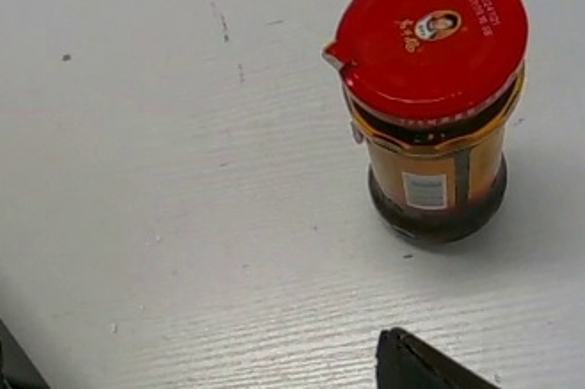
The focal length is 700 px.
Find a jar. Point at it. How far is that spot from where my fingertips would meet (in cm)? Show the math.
Where the fingertips would meet: pixel (187, 344), depth ≈ 14.9 cm
Jar: pixel (427, 47), depth ≈ 24.1 cm
Forward = object depth − fingertip depth = 24.1 − 14.9 = 9.2 cm
Right of the fingertips ≈ 7.9 cm
Down from the fingertips ≈ -9.3 cm
Total distance = √(forward² + right² + down²) = √(9.2² + 7.9² + (-9.3)²) = 15.3 cm
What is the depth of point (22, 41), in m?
0.487
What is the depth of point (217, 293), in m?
0.382
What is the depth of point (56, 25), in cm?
48.2
